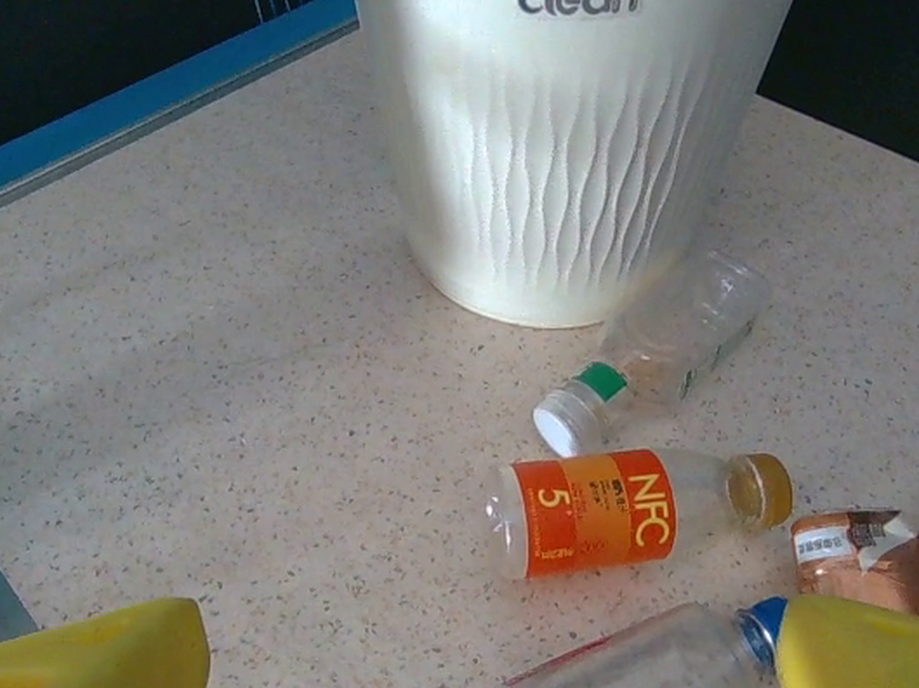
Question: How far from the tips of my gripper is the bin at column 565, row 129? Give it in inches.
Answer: I'd put it at 11.3 in.

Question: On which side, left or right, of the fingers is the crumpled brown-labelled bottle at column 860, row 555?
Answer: My answer: right.

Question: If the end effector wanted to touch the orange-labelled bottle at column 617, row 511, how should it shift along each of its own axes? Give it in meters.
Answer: You'd move 0.064 m to the right, 0.130 m down and 0.198 m forward.

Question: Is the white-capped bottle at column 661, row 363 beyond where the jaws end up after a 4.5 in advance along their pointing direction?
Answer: yes

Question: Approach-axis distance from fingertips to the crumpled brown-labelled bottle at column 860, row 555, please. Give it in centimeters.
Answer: I'd say 17.5 cm.

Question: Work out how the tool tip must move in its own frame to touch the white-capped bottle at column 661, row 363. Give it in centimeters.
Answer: Using the gripper's own axes, the move from the fingertips to the white-capped bottle at column 661, row 363 is 10.0 cm to the right, 9.2 cm down and 28.4 cm forward.

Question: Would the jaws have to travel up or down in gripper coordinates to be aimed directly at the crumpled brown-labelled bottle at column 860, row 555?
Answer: It's down in the gripper's frame.

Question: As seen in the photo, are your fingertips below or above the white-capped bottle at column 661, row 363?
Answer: In the photo, the fingertips are below the white-capped bottle at column 661, row 363.

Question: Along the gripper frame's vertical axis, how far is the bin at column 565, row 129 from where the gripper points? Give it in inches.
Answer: The up/down offset of the bin at column 565, row 129 from the tool axis, in the gripper's own frame, is 1.4 in up.

